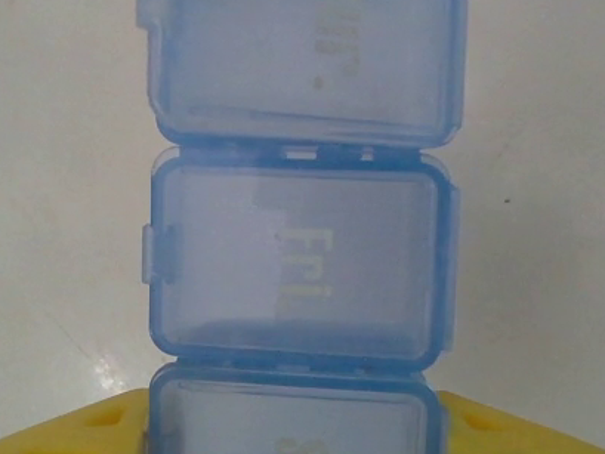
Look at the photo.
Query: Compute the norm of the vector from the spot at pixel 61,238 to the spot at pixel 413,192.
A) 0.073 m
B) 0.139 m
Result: B
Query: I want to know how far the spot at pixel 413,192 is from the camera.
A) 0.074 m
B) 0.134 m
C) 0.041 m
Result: A
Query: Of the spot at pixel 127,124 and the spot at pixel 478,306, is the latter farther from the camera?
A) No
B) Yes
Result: A
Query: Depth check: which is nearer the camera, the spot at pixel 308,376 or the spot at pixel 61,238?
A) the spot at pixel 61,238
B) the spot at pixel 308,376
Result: B
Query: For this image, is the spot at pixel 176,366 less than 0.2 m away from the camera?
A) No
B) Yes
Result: B
